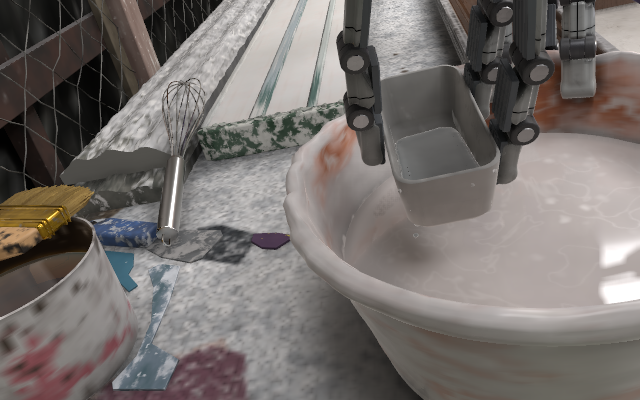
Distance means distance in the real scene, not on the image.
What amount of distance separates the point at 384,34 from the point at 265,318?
714mm

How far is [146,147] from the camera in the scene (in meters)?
0.671

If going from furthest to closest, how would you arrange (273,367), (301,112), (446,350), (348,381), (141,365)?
(301,112), (141,365), (273,367), (348,381), (446,350)

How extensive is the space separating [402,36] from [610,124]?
62.2cm

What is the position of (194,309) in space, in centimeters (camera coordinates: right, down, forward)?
(-9.9, 8.7, 47.3)

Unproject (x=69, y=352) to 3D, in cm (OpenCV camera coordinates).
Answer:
(-16.4, 10.0, 39.2)

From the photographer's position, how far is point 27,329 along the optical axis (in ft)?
1.214

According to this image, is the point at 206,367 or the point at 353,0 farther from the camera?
the point at 206,367

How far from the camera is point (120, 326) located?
431 millimetres

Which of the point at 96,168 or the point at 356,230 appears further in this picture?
the point at 96,168

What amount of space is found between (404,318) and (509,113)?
0.376 ft

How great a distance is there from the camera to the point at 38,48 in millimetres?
824

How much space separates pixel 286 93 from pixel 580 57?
1.366 feet

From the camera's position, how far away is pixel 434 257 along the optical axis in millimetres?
348

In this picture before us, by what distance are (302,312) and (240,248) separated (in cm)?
11.9

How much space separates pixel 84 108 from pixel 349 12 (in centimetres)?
88.9

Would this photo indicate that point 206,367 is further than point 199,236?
No

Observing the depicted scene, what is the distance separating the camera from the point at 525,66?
0.878ft

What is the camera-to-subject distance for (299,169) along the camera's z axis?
1.187ft

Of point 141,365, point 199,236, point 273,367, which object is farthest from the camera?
point 199,236

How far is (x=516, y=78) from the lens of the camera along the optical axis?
27.4cm

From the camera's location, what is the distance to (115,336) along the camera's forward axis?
42.4 cm

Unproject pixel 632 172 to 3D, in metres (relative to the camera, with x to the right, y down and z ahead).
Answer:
(0.197, -0.017, 0.377)
